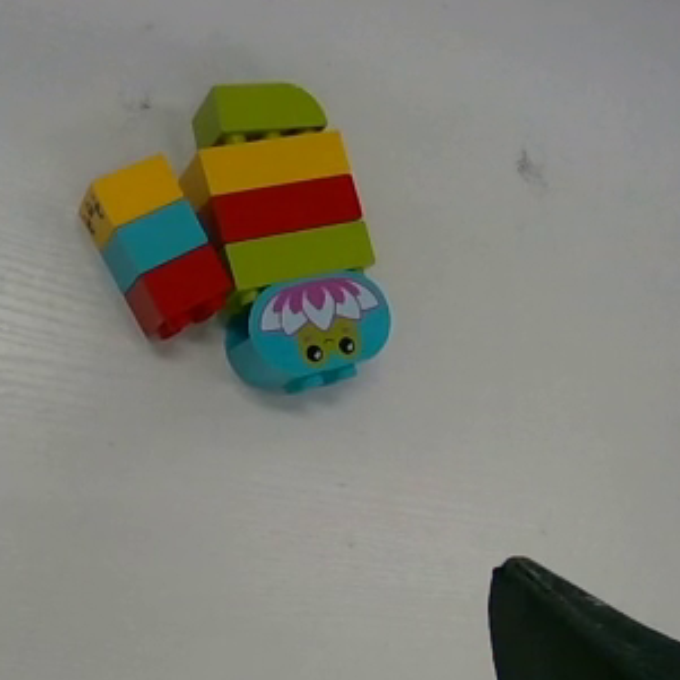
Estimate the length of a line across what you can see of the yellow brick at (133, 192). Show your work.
Actual size ~ 3.8 cm
Edge pixels: (85, 223), (170, 170)
Size in pixels = sqrt((170 - 85)**2 + (223 - 170)**2) = 100 px
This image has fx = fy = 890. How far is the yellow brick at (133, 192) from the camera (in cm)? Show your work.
Distance = focal length * actual size / size in pixels = 890 * 3.8 / 100 = 33.8 cm
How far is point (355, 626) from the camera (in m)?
0.380
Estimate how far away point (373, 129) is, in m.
0.403
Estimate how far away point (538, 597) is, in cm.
12.3
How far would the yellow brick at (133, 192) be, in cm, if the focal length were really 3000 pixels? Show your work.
Distance = focal length * actual size / size in pixels = 3000 * 3.8 / 100 = 114.0 cm
